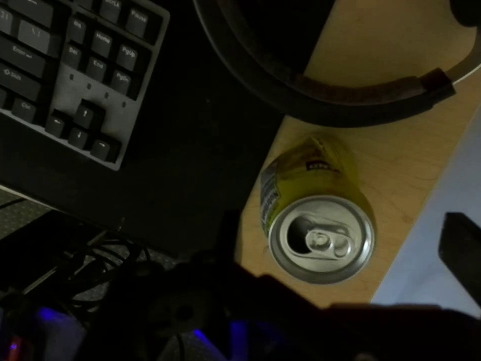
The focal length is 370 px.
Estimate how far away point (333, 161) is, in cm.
22.8
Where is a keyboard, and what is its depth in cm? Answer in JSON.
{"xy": [56, 56], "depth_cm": 26.2}
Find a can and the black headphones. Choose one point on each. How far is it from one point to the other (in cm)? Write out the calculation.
Can: at (316, 213), depth: about 18.7 cm
Black headphones: at (329, 106), depth: about 23.6 cm
Offset across the image: about 6.6 cm
Depth offset = 23.6 - 18.7 = 4.9 cm
Straight-line distance = sqrt(offset across the image^2 + depth offset^2) = sqrt(6.6^2 + 4.9^2) = 8.2 cm
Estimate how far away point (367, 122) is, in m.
0.235
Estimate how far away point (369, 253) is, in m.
0.193
